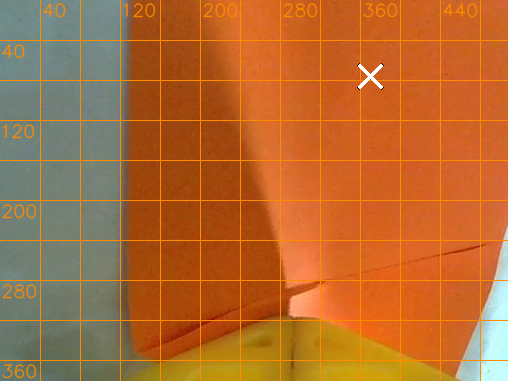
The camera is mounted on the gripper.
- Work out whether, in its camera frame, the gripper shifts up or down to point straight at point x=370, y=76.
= up
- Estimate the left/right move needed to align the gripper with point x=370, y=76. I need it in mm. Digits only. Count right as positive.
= +14
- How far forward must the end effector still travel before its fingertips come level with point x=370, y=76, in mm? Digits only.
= 15
